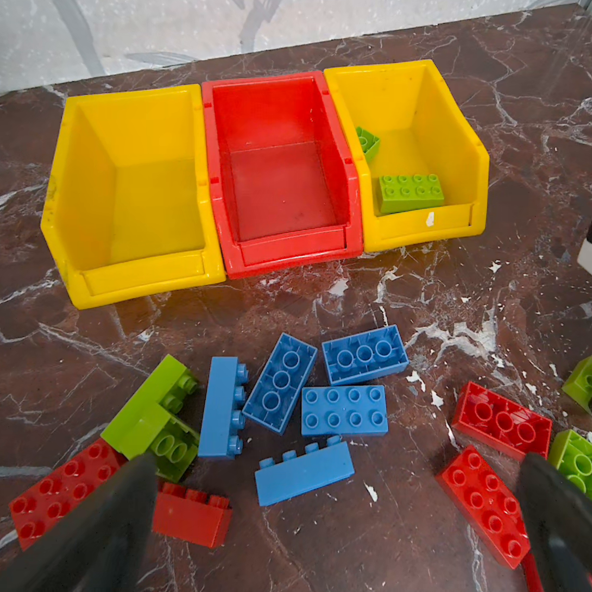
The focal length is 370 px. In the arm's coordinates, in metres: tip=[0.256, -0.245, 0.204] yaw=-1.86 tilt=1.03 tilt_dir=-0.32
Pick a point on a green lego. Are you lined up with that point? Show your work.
Green lego: pixel (581, 462)
Spot straight below the gripper: (316, 505)
Gap right in the image ≈ 0.192 m
Gap up in the image ≈ 0.023 m
Image right, in the arm's axes = (cos(yaw), sin(yaw)) = (cos(-1.86), sin(-1.86)) = (-0.285, -0.958)
Image up, in the arm's axes = (-sin(yaw), cos(yaw)) = (0.958, -0.285)
Move = gap right × image right + gap up × image up = 0.192 × (-0.285, -0.958) + 0.023 × (0.958, -0.285) = (-0.033, -0.190) m
Goal = tip + move = (0.256, -0.245) + (-0.033, -0.190) = (0.223, -0.435) m
Length of the move = √((-0.033)² + (-0.190)²) = 0.193 m
Lined up (within 0.02 m)? 0.193 ≥ 0.02, so no
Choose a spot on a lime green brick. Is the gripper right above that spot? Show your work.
Lime green brick: pixel (375, 143)
Spot straight below the gripper: (316, 505)
Gap right in the image ≈ 0.058 m
Gap up in the image ≈ 0.319 m
Image right, in the arm's axes = (cos(yaw), sin(yaw)) = (cos(-1.86), sin(-1.86)) = (-0.285, -0.958)
Image up, in the arm's axes = (-sin(yaw), cos(yaw)) = (0.958, -0.285)
Move = gap right × image right + gap up × image up = 0.058 × (-0.285, -0.958) + 0.319 × (0.958, -0.285) = (0.289, -0.146) m
Goal = tip + move = (0.256, -0.245) + (0.289, -0.146) = (0.545, -0.391) m
Length of the move = √(0.289² + (-0.146)²) = 0.324 m
Lined up (within 0.02 m)? 0.324 ≥ 0.02, so no
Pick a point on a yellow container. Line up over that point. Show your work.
Yellow container: pixel (128, 218)
Spot straight below the gripper: (316, 505)
Gap right in the image ≈ -0.192 m
Gap up in the image ≈ 0.233 m
Image right, in the arm's axes = (cos(yaw), sin(yaw)) = (cos(-1.86), sin(-1.86)) = (-0.285, -0.958)
Image up, in the arm's axes = (-sin(yaw), cos(yaw)) = (0.958, -0.285)
Move = gap right × image right + gap up × image up = -0.192 × (-0.285, -0.958) + 0.233 × (0.958, -0.285) = (0.278, 0.118) m
Goal = tip + move = (0.256, -0.245) + (0.278, 0.118) = (0.534, -0.127) m
Length of the move = √(0.278² + 0.118²) = 0.302 m
Lined up before the move (within 0.02 m)? 0.302 ≥ 0.02, so no
